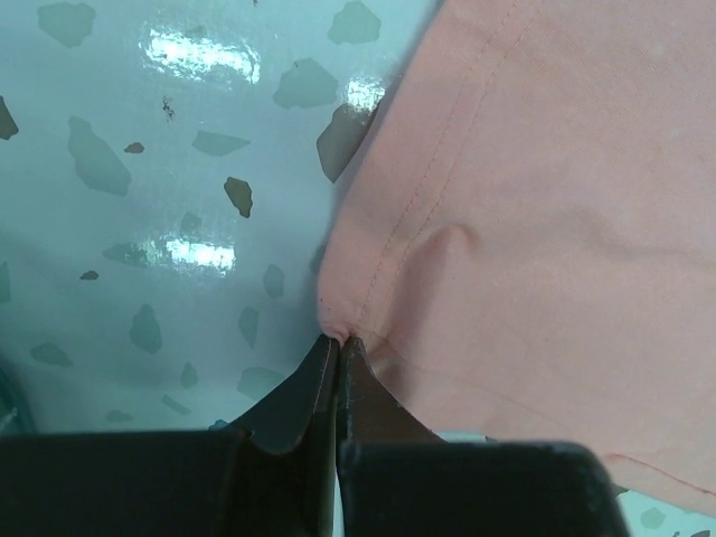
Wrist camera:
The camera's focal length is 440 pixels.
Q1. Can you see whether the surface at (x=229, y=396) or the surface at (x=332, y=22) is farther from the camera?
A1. The surface at (x=229, y=396).

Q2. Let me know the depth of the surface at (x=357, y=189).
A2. That's 13.3 cm.

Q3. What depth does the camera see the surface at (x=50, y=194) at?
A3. Its depth is about 12.2 cm.

